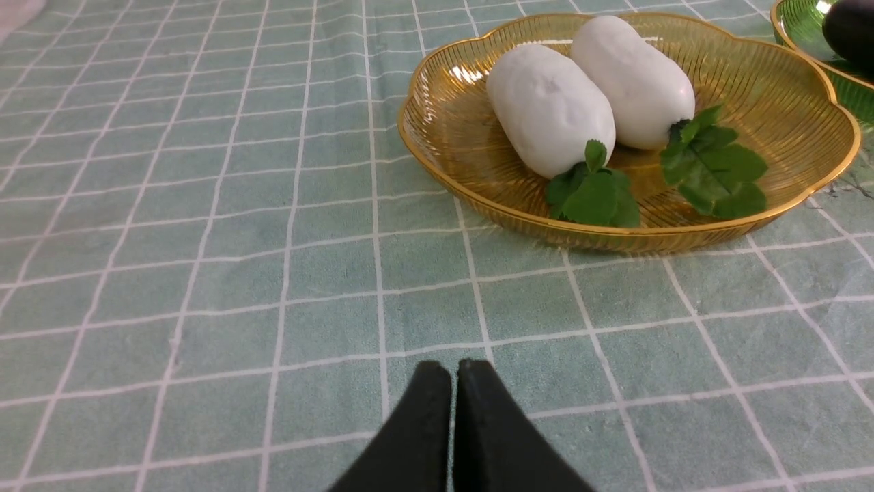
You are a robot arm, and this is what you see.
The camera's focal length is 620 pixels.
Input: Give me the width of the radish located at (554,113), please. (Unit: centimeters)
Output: roughly 5.6cm
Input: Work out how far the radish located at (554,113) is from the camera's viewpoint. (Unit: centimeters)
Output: roughly 33.4cm
